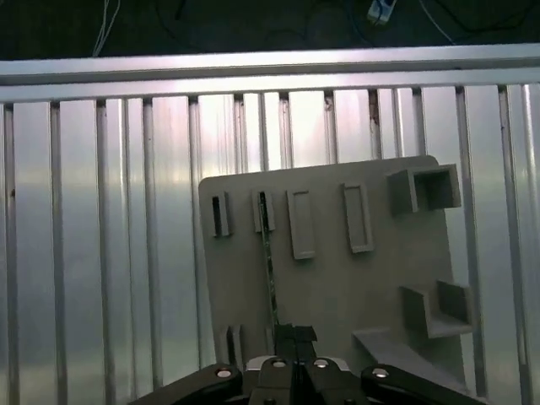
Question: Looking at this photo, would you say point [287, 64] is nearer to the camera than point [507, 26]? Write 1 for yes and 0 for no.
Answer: 1

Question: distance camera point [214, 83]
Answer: 292 millimeters

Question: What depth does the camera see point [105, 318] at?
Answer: 281 millimeters

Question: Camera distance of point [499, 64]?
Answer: 300 millimeters

